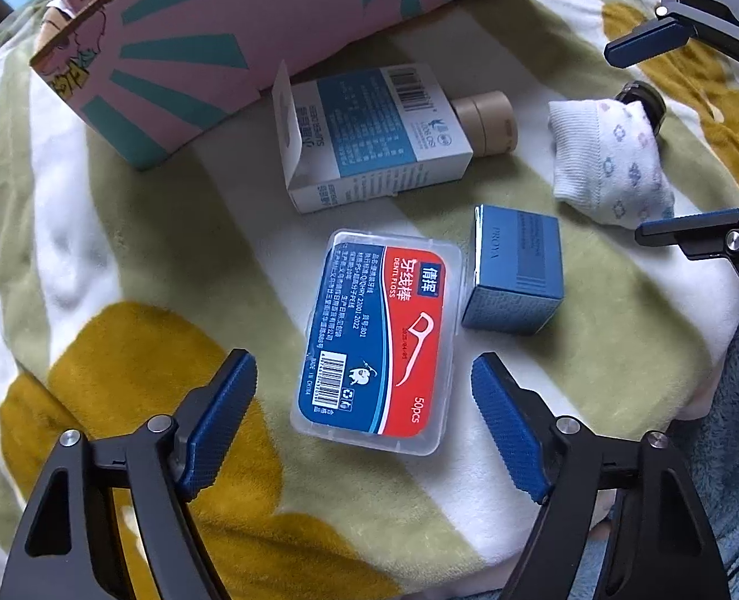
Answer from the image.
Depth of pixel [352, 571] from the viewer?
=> 10.4 centimetres
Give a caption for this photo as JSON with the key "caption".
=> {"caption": "Small packaged items on a patterned blanket beneath black and blue gripper jaws"}
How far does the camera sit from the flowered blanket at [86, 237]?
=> 15.4 centimetres
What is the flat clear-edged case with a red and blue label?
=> It is a plastic case of dental floss picks.
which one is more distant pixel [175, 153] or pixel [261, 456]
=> pixel [175, 153]
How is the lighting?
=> The lighting is soft and somewhat dim, with no harsh shadows.
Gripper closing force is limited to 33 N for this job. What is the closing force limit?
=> The closing force limit is 33 N.
